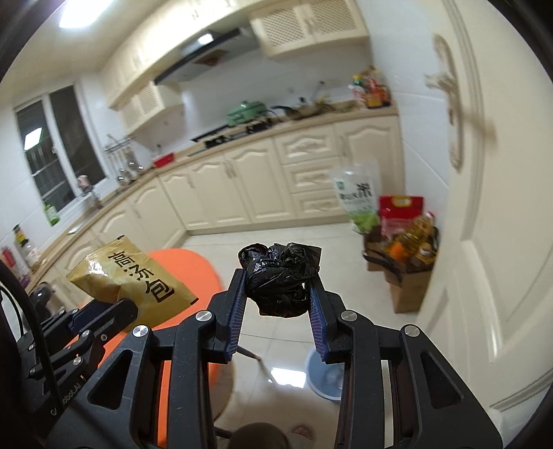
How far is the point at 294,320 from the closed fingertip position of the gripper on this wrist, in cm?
100.5

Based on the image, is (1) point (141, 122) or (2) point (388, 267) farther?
(1) point (141, 122)

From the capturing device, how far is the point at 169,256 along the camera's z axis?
20.10 inches

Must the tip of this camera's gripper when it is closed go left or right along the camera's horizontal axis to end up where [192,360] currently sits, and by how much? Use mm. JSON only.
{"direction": "left", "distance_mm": 27}

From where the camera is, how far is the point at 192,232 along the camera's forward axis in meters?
2.053

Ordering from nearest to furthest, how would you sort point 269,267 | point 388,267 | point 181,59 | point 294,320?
1. point 269,267
2. point 388,267
3. point 294,320
4. point 181,59

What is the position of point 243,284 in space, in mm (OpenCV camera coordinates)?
(-16, 32, 107)

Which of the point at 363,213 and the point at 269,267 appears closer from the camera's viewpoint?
the point at 269,267

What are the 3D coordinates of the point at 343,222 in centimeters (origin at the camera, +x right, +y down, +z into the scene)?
(52.4, -0.5, 154.0)

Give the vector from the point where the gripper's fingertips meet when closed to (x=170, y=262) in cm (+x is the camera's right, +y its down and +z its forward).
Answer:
(-26.3, 6.2, 35.8)

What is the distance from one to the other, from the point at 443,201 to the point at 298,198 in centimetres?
103.9

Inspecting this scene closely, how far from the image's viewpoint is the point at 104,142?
5.331 feet

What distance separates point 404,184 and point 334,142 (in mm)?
548

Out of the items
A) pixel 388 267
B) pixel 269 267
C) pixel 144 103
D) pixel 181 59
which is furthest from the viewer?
pixel 144 103

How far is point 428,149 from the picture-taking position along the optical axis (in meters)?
0.675

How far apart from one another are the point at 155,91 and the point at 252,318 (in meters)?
2.102

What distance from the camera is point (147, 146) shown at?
2.178 metres

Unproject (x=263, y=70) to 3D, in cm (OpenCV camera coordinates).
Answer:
(-8.7, -132.5, 151.0)

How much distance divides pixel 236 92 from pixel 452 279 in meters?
2.032

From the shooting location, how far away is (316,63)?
136.6cm

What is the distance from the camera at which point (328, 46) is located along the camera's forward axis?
1141mm

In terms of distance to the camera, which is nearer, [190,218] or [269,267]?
[269,267]

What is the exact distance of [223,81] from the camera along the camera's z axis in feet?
5.381

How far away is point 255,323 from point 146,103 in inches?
85.88

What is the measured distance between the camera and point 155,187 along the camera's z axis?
1.737m

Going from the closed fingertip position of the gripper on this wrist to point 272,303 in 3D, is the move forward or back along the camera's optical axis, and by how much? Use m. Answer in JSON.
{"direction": "back", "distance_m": 0.023}

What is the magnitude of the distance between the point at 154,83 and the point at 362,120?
5.436 ft
